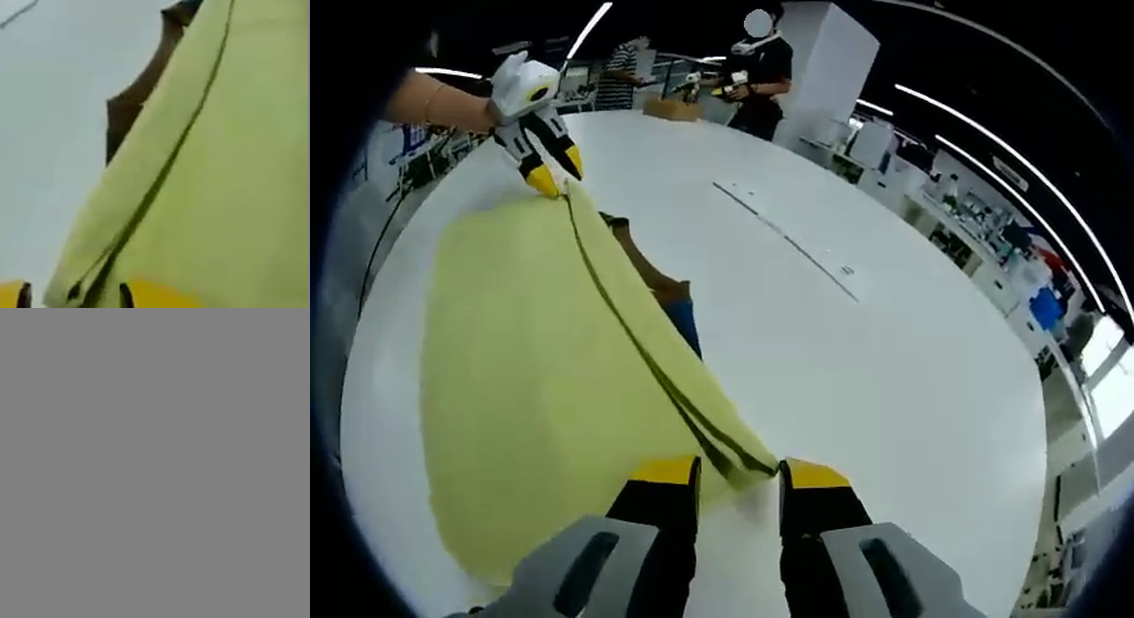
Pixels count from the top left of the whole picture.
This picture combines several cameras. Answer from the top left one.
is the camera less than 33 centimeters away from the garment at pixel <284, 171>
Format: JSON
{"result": true}
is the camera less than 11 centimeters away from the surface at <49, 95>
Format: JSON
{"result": false}
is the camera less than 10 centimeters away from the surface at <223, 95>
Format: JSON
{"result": false}
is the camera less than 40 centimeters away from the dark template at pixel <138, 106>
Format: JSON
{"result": true}
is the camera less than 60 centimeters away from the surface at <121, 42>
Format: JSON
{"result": true}
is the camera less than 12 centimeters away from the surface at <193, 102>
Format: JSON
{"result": false}
